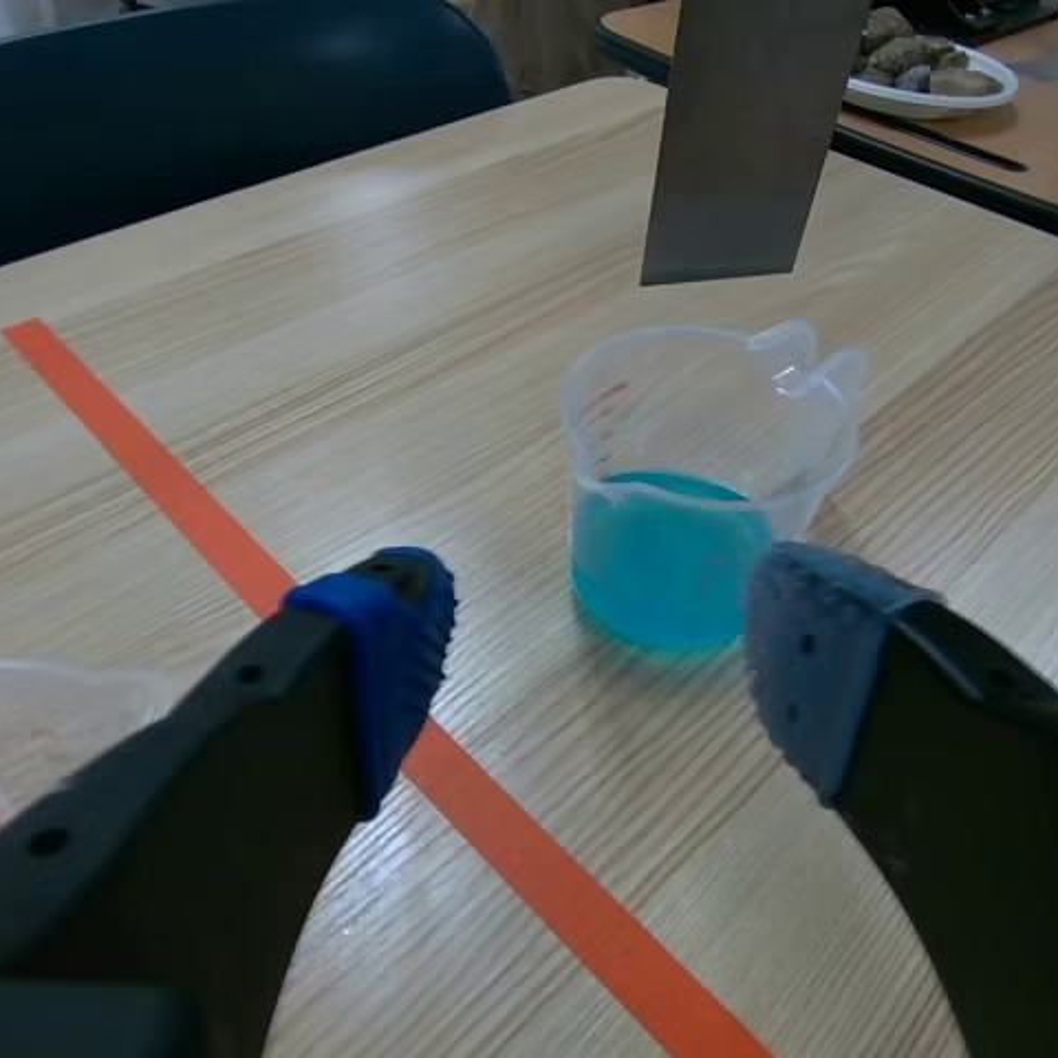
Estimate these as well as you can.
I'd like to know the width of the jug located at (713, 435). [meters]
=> 0.08 meters
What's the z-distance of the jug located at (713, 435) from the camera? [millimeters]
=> 330 millimeters
